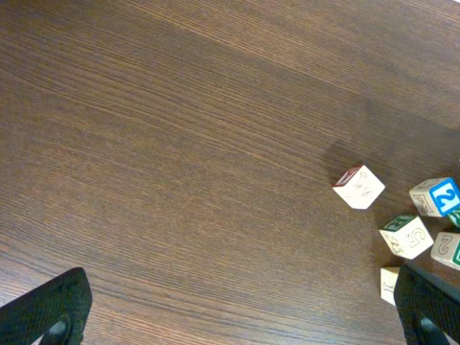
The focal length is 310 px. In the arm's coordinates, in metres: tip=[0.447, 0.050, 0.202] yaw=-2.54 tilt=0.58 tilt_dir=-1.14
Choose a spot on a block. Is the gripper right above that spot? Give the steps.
Block: pixel (357, 187)
Where the gripper would land: (219, 232)
Gap right in the picture ≈ 0.128 m
Gap up in the picture ≈ 0.044 m
Picture right, in the arm's axes = (cos(yaw), sin(yaw)) = (cos(-2.54), sin(-2.54)) = (-0.824, -0.566)
Picture up, in the arm's axes = (-sin(yaw), cos(yaw)) = (0.566, -0.824)
Move = gap right × picture right + gap up × picture up = 0.128 × (-0.824, -0.566) + 0.044 × (0.566, -0.824) = (-0.081, -0.109) m
New position = tip + move = (0.447, 0.050) + (-0.081, -0.109) = (0.366, -0.059) m
Length of the move = √((-0.081)² + (-0.109)²) = 0.136 m
Lined up (within 0.02 m)? 0.136 ≥ 0.02, so no
